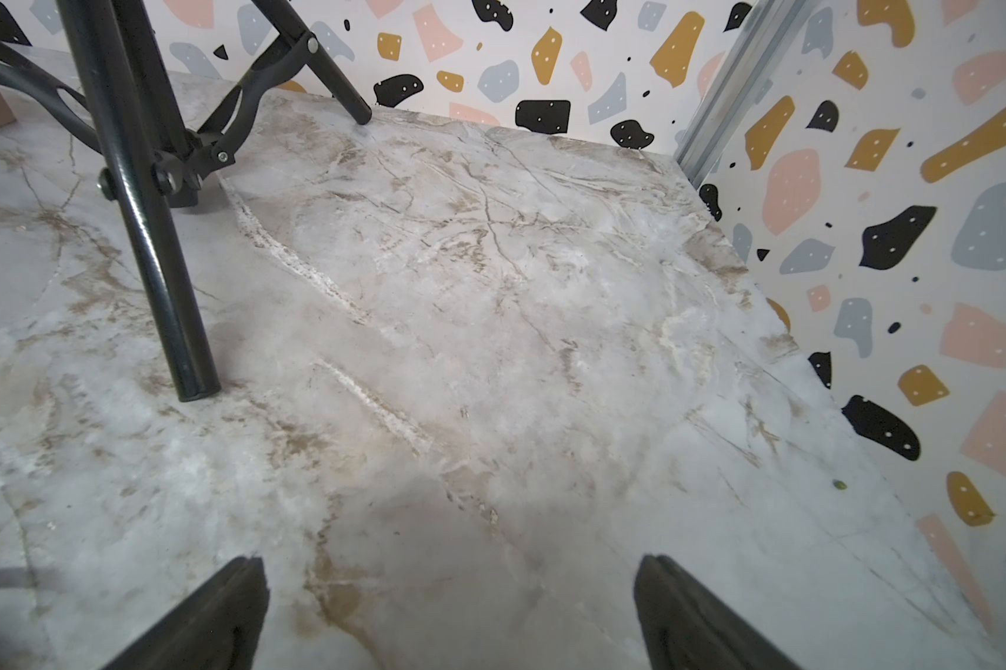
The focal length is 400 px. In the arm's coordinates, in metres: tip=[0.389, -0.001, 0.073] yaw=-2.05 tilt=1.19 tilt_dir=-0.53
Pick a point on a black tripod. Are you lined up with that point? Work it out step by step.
Black tripod: pixel (159, 245)
Where the gripper would land if it went straight down: (431, 622)
Gap right in the picture ≈ -0.118 m
Gap up in the picture ≈ 0.106 m
Picture right, in the arm's axes = (cos(yaw), sin(yaw)) = (cos(-2.05), sin(-2.05)) = (-0.461, -0.887)
Picture up, in the arm's axes = (-sin(yaw), cos(yaw)) = (0.887, -0.461)
Move = gap right * picture right + gap up * picture up = -0.118 * (-0.461, -0.887) + 0.106 * (0.887, -0.461) = (0.148, 0.056) m
New position = tip + move = (0.389, -0.001) + (0.148, 0.056) = (0.537, 0.055) m
Length of the move = sqrt(0.148^2 + 0.056^2) = 0.158 m
Lined up (within 0.02 m)? 0.158 >= 0.02, so no
